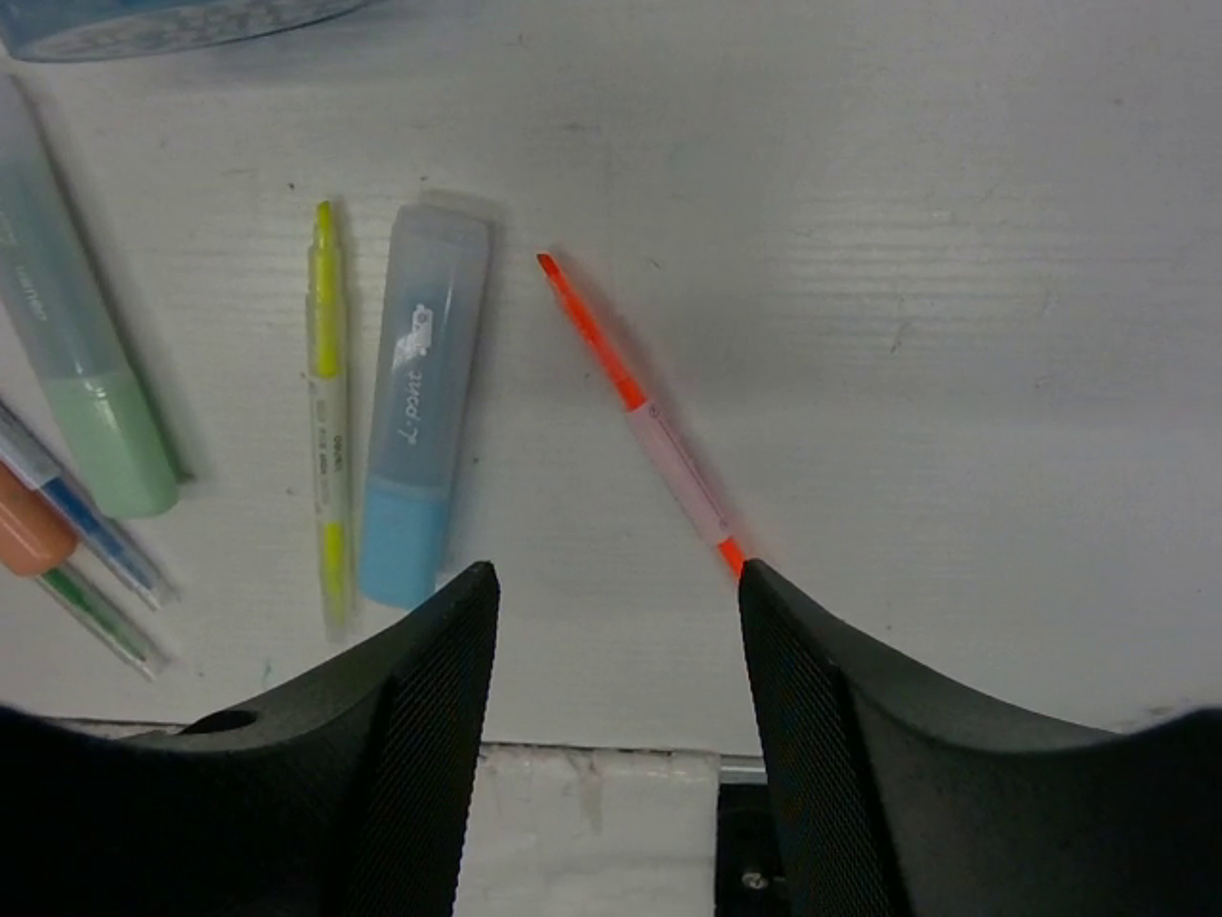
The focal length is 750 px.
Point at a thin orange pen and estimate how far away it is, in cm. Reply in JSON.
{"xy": [640, 409], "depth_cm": 20.0}
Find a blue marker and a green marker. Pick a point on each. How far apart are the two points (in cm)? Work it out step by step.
Blue marker: at (422, 402), depth ≈ 19.4 cm
Green marker: at (77, 365), depth ≈ 19.7 cm
Difference across the image ≈ 9.4 cm
Depth difference = 19.7 - 19.4 = 0.3 cm
Total distance = √(difference across the image² + depth difference²) = √(9.4² + 0.3²) = 9.4 cm
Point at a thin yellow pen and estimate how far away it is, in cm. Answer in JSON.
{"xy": [329, 409], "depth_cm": 20.7}
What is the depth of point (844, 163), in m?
0.170
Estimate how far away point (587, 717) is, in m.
0.268
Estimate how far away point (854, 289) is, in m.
0.184
